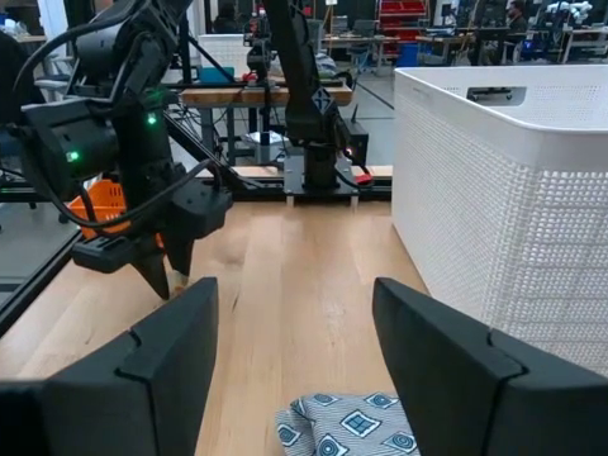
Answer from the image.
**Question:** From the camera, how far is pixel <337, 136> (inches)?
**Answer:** Close to 26 in.

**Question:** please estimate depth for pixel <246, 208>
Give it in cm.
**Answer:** Its depth is about 68 cm.

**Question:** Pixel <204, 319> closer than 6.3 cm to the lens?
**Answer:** Nope.

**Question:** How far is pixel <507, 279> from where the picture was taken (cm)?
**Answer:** Maybe 31 cm.

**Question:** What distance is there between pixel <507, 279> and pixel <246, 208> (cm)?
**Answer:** Roughly 45 cm.

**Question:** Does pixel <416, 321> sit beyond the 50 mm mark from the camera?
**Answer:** Yep.

